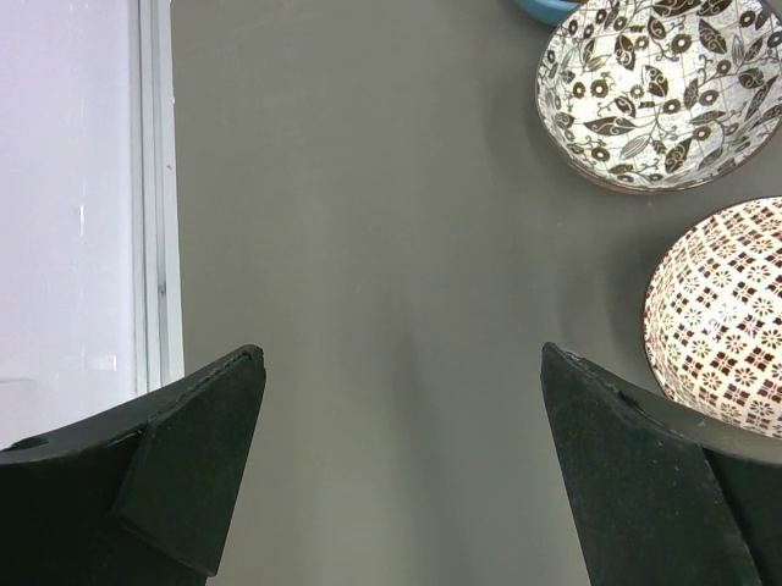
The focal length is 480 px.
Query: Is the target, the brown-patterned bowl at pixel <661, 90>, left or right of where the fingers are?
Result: right
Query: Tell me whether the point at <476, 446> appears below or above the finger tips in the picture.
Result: below
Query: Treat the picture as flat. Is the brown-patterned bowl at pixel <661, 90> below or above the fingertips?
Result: above
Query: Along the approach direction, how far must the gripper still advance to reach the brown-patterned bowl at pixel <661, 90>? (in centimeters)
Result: about 18.7 centimeters
